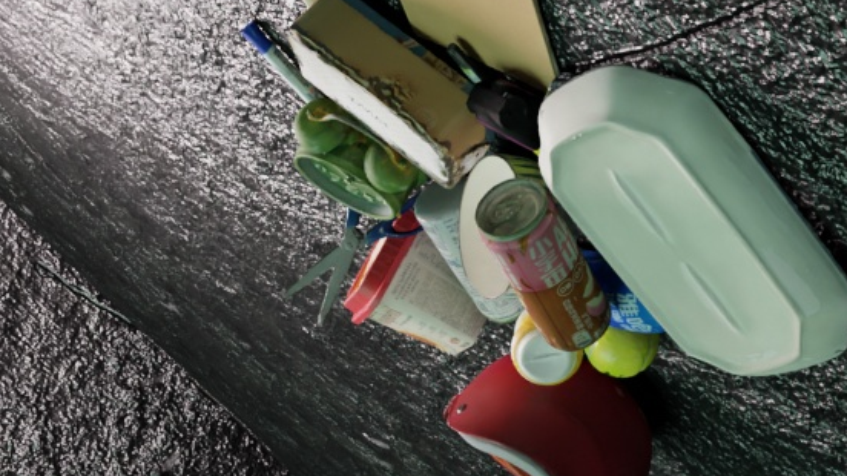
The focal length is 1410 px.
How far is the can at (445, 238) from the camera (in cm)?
126.7
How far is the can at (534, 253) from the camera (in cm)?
103.0
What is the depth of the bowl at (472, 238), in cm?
111.9
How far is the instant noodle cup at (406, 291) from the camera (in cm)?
137.3
